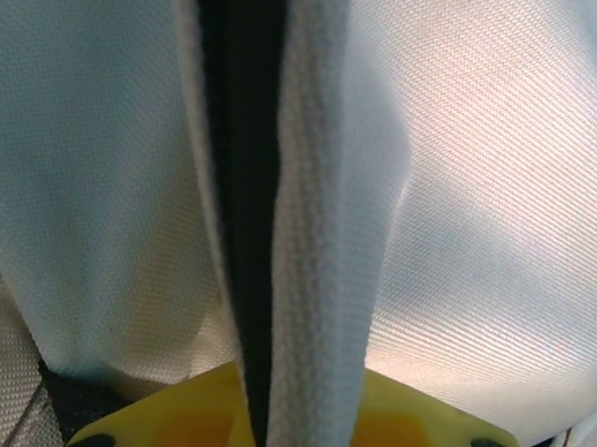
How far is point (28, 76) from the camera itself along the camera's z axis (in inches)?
4.03

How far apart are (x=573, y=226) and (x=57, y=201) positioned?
0.473 feet

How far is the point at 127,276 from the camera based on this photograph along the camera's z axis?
4.27 inches

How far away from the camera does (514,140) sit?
0.146 metres

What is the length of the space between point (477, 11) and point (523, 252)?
0.228 ft

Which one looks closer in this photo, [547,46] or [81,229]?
[81,229]

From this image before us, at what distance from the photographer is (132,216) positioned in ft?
0.353

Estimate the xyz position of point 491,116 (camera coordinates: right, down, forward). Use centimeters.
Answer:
(5.2, -2.9, 14.2)

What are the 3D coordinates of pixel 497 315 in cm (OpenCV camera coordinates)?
(5.6, 2.6, 15.1)

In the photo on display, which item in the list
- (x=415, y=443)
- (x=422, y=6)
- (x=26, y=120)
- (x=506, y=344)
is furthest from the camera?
(x=506, y=344)

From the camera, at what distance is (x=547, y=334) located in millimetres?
163

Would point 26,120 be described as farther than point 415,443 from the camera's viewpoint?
Yes

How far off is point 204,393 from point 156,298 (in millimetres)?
39

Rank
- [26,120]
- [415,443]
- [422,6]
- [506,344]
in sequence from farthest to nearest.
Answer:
[506,344], [422,6], [26,120], [415,443]

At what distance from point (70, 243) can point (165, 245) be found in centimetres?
2.0

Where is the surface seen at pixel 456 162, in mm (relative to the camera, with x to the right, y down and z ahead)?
(42, -16, 140)

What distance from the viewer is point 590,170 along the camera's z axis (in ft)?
0.517

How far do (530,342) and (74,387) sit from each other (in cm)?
12.5

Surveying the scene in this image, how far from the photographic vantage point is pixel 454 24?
0.134 metres

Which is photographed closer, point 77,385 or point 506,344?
point 77,385

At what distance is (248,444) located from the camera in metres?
0.064

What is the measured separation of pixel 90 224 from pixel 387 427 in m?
0.072

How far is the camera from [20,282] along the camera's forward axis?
10.7 centimetres
